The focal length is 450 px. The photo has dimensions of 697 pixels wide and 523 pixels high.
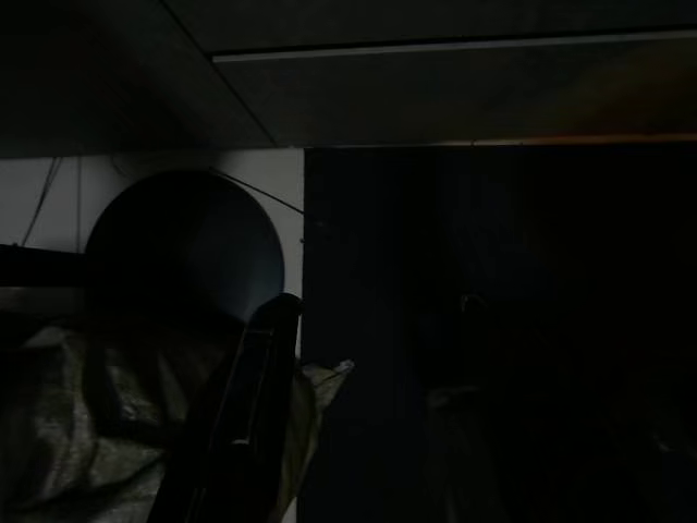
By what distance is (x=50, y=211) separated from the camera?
0.70 m

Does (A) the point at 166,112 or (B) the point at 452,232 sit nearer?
(A) the point at 166,112

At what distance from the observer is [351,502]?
61.5 centimetres

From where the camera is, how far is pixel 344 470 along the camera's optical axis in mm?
618

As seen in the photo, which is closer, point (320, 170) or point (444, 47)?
point (444, 47)

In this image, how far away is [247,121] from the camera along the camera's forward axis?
1.680 ft

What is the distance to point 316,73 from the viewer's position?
1.260 feet

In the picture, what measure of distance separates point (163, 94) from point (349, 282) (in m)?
0.34

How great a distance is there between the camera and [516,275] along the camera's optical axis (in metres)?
0.62

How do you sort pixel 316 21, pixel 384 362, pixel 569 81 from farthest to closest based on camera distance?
pixel 384 362 → pixel 569 81 → pixel 316 21

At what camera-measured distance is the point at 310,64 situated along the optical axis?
37.0 cm

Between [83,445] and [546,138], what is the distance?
606mm

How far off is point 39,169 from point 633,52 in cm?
80.4

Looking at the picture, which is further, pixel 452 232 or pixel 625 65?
pixel 452 232

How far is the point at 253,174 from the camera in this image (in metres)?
0.67

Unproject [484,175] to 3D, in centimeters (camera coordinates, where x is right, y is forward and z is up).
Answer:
(18.6, 62.6, 11.7)

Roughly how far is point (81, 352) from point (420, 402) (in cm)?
43.4

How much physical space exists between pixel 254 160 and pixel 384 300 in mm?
284

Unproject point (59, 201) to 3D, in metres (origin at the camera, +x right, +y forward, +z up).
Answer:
(-0.465, 0.703, 0.092)

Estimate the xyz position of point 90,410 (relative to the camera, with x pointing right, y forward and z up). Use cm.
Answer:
(-19.4, 32.9, -11.3)

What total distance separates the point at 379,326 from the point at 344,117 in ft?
0.96

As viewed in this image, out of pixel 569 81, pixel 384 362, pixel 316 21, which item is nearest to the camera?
pixel 316 21

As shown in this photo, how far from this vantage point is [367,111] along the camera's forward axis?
0.48m
